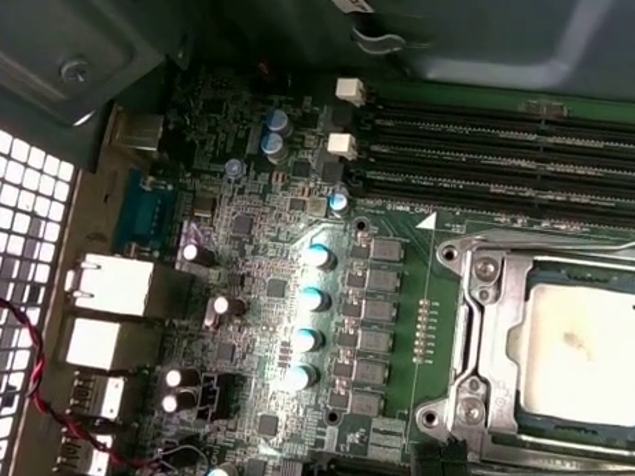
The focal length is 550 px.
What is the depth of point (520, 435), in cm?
17.2
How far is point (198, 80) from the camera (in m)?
0.208
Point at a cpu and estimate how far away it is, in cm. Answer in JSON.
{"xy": [590, 345], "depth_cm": 17.3}
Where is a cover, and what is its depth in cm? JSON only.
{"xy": [489, 340], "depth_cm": 17.8}
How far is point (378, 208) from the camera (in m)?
0.194
